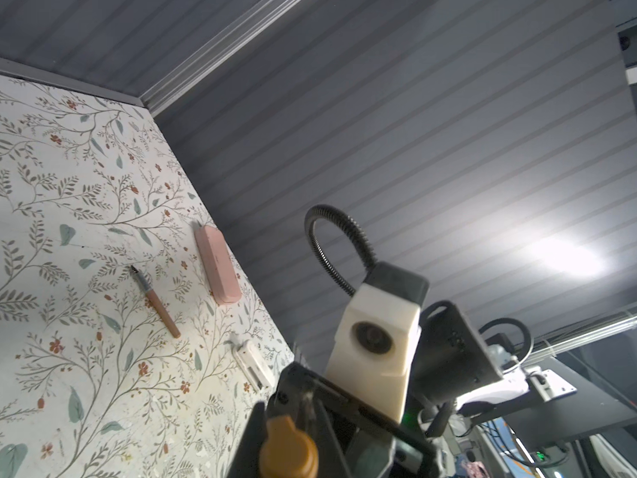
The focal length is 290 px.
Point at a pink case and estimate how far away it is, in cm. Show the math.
Pixel: (218, 264)
Opposite edges: (206, 224), (231, 303)
Size in the image = √((231 − 206)² + (303 − 224)²) = 83 px
True size ≈ 16.6 cm
Depth = focal length × true size ÷ size in the image = 290 × 16.6 ÷ 83 = 58.0 cm
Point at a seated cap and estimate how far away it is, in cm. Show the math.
Pixel: (289, 449)
Opposite edges: (258, 462), (318, 462)
Size in the image = 318 − 258 = 60 px
True size ≈ 1.3 cm
Depth = focal length × true size ÷ size in the image = 290 × 1.3 ÷ 60 = 6.3 cm
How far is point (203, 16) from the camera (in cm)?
56.0
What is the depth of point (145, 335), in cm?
39.2
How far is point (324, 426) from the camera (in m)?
0.081
